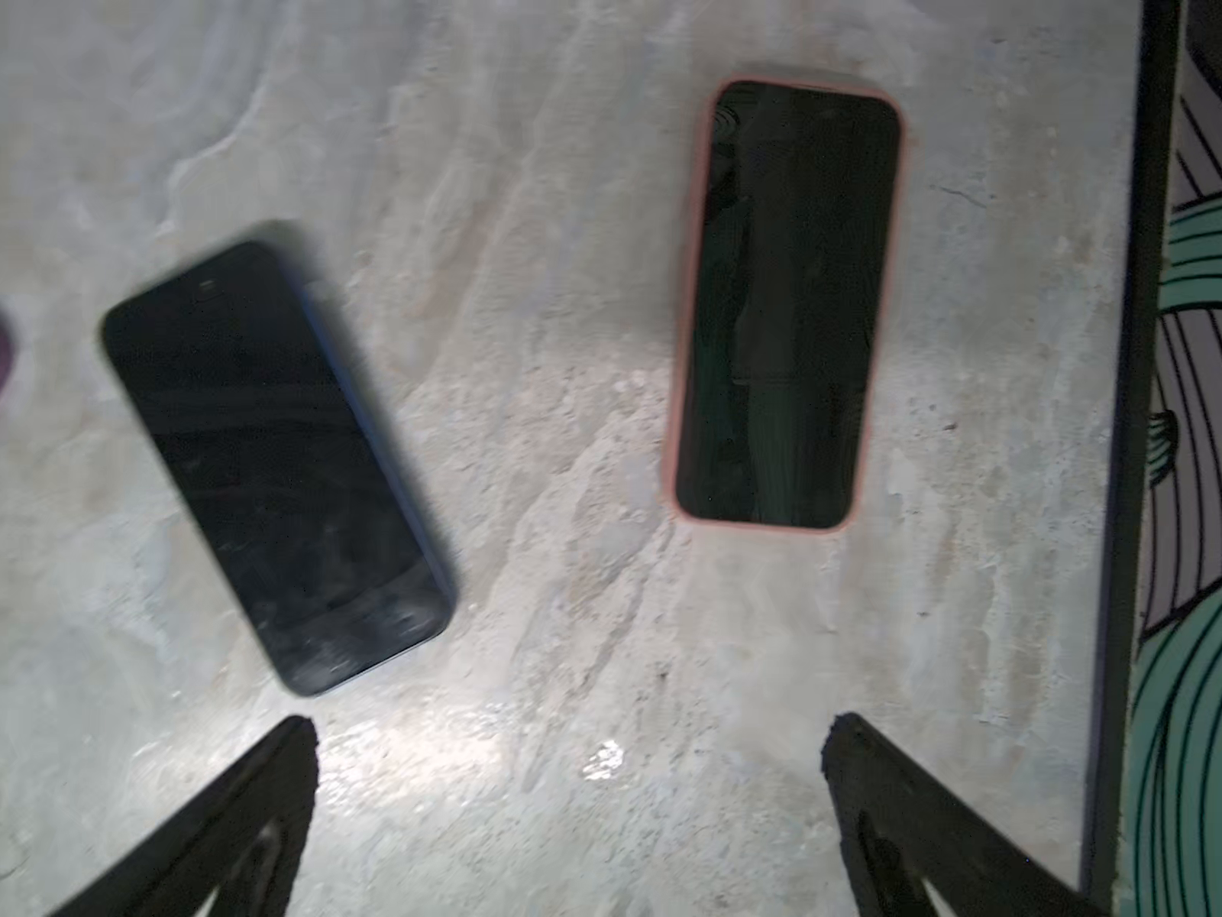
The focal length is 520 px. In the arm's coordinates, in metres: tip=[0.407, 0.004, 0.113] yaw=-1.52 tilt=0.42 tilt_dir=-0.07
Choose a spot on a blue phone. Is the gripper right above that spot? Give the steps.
Blue phone: pixel (279, 470)
Spot straight below the gripper: (546, 574)
Error right in the picture ≈ -0.096 m
Error up in the picture ≈ 0.040 m
Picture right, in the arm's axes = (cos(yaw), sin(yaw)) = (cos(-1.52), sin(-1.52)) = (0.051, -0.999)
Picture up, in the arm's axes = (-sin(yaw), cos(yaw)) = (0.999, 0.051)
Move = error right · picture right + error up · picture up = -0.096 · (0.051, -0.999) + 0.040 · (0.999, 0.051) = (0.035, 0.098) m
New position = tip + move = (0.407, 0.004) + (0.035, 0.098) = (0.442, 0.102) m
Distance to move = √(0.035² + 0.098²) = 0.104 m
Lined up (within 0.02 m)? 0.104 ≥ 0.02, so no
